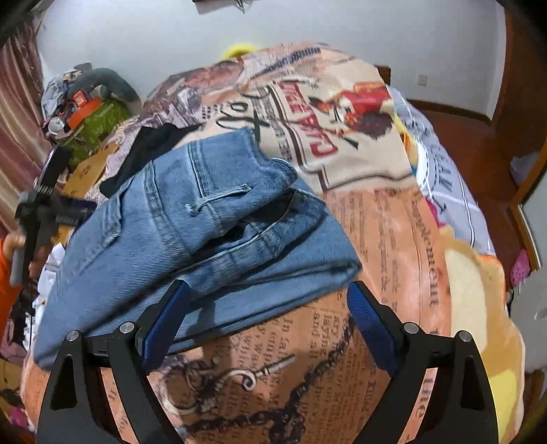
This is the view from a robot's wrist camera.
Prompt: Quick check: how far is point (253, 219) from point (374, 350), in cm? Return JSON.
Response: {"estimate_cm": 10.3}

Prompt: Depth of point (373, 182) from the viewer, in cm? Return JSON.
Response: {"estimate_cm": 25.2}

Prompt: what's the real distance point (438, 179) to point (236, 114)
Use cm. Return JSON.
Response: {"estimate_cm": 33.7}

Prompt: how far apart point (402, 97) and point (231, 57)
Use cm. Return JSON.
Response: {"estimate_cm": 119.9}

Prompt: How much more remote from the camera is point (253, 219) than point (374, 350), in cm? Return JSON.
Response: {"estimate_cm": 6.4}

